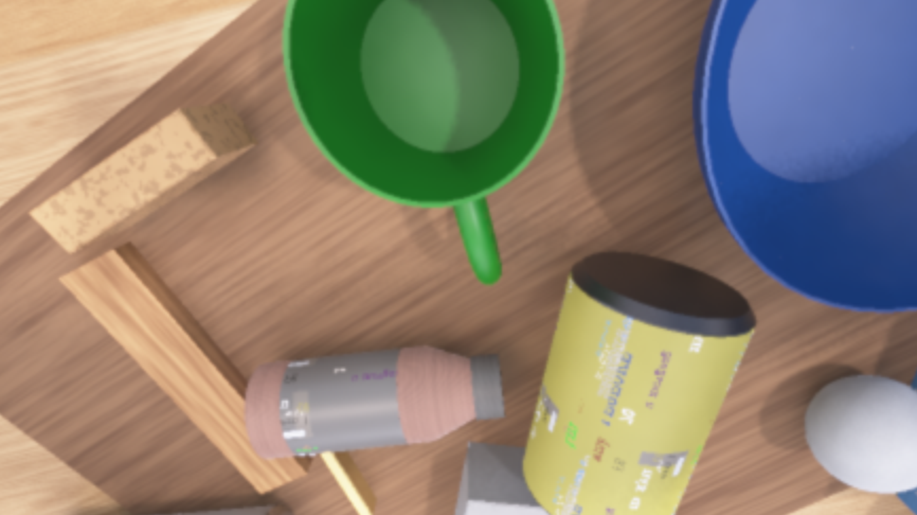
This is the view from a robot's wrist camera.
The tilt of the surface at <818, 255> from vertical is 30 degrees.
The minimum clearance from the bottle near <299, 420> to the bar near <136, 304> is 0.009 metres.
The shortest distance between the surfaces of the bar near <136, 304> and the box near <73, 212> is 0.008 metres.
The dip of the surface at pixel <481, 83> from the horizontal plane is 0 degrees.
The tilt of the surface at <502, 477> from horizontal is 90 degrees.
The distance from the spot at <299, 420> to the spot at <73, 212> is 0.111 metres.
